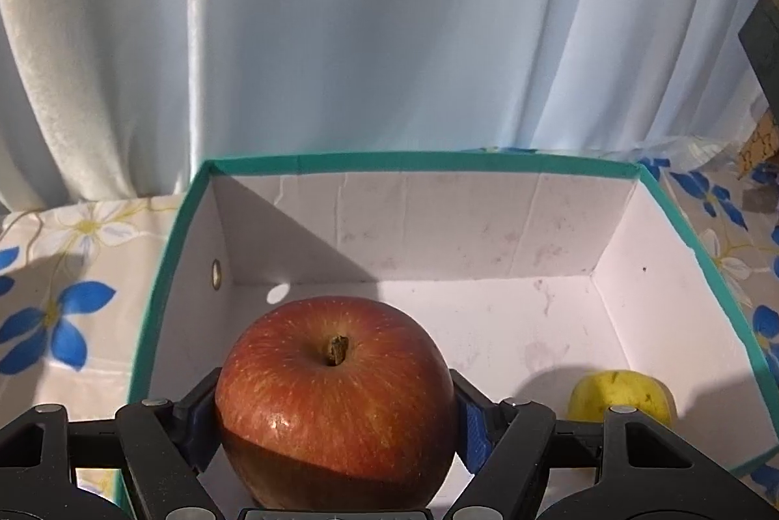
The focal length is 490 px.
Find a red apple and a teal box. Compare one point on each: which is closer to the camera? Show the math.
Red apple: at (334, 404), depth ≈ 9.9 cm
Teal box: at (461, 166), depth ≈ 27.8 cm
Comparison: 9.9 < 27.8
Closer to the camera: red apple
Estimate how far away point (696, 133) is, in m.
0.48
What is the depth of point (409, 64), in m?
0.39
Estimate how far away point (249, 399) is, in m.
0.10
